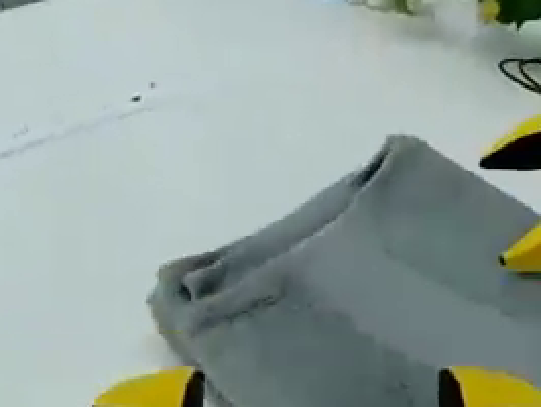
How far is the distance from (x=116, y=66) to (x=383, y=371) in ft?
1.463

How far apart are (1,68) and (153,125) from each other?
0.313 m

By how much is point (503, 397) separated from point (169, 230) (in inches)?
8.56

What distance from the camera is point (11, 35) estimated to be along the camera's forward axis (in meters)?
0.595

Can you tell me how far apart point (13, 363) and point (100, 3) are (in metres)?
0.736

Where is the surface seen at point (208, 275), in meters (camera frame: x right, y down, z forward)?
(-0.031, 0.035, 0.209)

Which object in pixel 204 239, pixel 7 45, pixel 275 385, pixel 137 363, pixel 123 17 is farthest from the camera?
pixel 123 17

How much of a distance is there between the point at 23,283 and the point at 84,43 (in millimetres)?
428

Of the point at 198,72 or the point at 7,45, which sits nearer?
the point at 198,72

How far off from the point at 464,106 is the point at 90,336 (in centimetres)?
41.1

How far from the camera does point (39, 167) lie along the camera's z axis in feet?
1.027

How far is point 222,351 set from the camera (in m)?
0.184

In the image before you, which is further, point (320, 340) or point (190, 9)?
point (190, 9)

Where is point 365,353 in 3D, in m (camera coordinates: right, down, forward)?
(0.038, 0.064, 0.174)

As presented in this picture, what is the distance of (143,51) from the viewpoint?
0.512m

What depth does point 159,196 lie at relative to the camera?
0.291 metres

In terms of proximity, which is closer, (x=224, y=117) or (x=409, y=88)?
(x=224, y=117)

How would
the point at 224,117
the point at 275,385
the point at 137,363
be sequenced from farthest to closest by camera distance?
the point at 224,117, the point at 137,363, the point at 275,385

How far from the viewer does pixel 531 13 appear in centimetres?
49.0

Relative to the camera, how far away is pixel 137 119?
37.5cm

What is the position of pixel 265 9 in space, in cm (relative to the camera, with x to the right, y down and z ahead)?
(-1.7, -32.7, 68.3)

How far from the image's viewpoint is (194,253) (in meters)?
0.251

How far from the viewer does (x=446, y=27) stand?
67.3 centimetres
